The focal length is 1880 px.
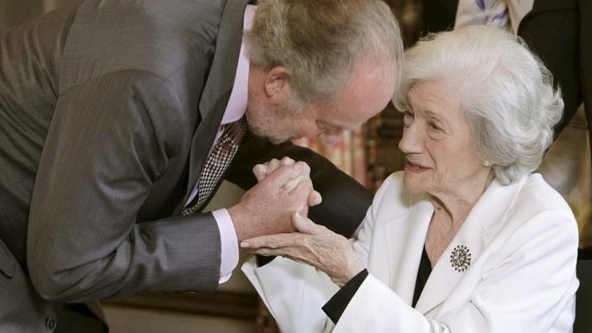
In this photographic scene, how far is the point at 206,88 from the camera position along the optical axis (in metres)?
3.59

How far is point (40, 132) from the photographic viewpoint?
11.9 feet

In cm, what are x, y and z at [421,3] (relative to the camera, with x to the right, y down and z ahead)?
(45, -59, 675)

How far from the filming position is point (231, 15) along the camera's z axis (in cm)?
370

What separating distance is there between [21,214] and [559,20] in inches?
76.3

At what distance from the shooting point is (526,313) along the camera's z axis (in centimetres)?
380

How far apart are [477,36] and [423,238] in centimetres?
50

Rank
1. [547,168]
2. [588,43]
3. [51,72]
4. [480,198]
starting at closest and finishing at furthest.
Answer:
[51,72] → [480,198] → [588,43] → [547,168]

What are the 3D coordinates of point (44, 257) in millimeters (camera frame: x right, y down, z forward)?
(-462, 168, 3463)

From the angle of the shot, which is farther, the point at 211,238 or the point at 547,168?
the point at 547,168

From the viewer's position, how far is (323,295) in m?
4.43

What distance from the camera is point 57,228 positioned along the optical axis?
11.2ft

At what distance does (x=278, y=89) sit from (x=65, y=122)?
18.5 inches

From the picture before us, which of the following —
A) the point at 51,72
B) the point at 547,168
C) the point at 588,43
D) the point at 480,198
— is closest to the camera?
the point at 51,72

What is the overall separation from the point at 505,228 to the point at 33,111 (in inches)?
42.0

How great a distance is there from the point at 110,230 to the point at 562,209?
3.43 ft

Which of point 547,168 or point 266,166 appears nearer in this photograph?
point 266,166

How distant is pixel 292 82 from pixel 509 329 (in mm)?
678

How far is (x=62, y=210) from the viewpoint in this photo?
11.1 feet

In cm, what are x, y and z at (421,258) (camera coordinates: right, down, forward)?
(29, 22, 440)

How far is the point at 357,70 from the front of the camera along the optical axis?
359 centimetres

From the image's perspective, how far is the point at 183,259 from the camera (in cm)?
364
